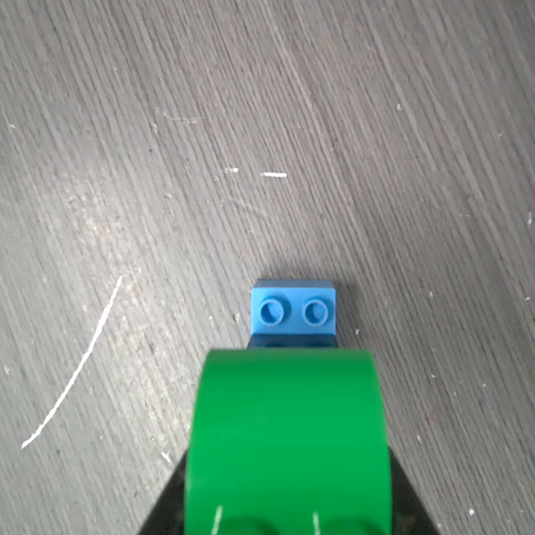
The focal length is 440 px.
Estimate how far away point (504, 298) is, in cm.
17.9
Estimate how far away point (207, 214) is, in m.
0.18
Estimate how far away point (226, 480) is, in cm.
6.8
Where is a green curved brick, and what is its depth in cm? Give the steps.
Position in the image: (287, 472)
Edge pixels: (186, 475), (389, 475)
Apparent size = 389 - 186 = 203 px
Real size ≈ 3.2 cm
Depth = focal length · real size / apparent size = 440 · 3.2 / 203 = 6.9 cm
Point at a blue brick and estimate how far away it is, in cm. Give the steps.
Position in the image: (290, 307)
Edge pixels: (251, 313), (335, 313)
Apparent size = 335 - 251 = 84 px
Real size ≈ 3.1 cm
Depth = focal length · real size / apparent size = 440 · 3.1 / 84 = 16.2 cm
